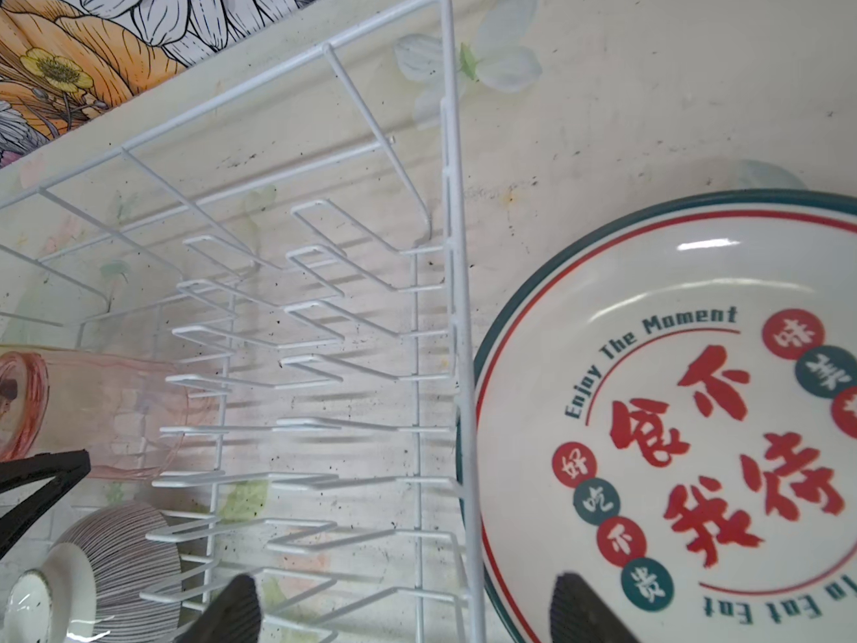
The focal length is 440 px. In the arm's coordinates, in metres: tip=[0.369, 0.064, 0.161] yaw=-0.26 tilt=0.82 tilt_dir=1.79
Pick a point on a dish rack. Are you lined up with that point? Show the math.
Dish rack: at (306, 317)
Where the gripper would land if lowered straight down: (512, 530)
Gap right in the image ≈ -0.146 m
Gap up in the image ≈ 0.122 m
Image right, in the arm's axes = (cos(yaw), sin(yaw)) = (cos(-0.26), sin(-0.26)) = (0.966, -0.257)
Image up, in the arm's axes = (-sin(yaw), cos(yaw)) = (0.257, 0.966)
Move = gap right × image right + gap up × image up = -0.146 × (0.966, -0.257) + 0.122 × (0.257, 0.966) = (-0.110, 0.155) m
Goal = tip + move = (0.369, 0.064) + (-0.110, 0.155) = (0.259, 0.219) m
Distance to move = √((-0.110)² + 0.155²) = 0.190 m
Lined up (within 0.02 m)? 0.190 ≥ 0.02, so no
